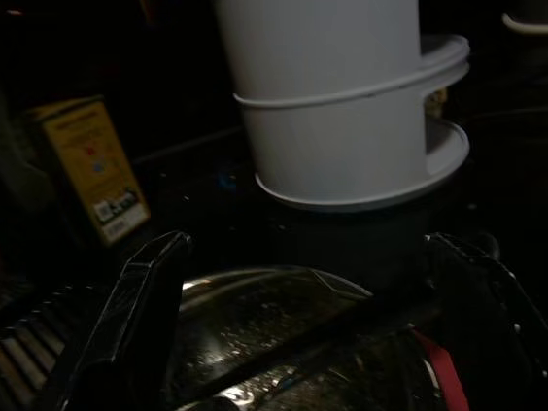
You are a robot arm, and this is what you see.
distance from camera to the bowl seen at (275,319), in inches?

Roughly 8.7 inches.

distance from camera to point (381,242), in inches?

Roughly 12.6 inches.

distance from camera to point (279,162), in inches?

Roughly 15.4 inches.

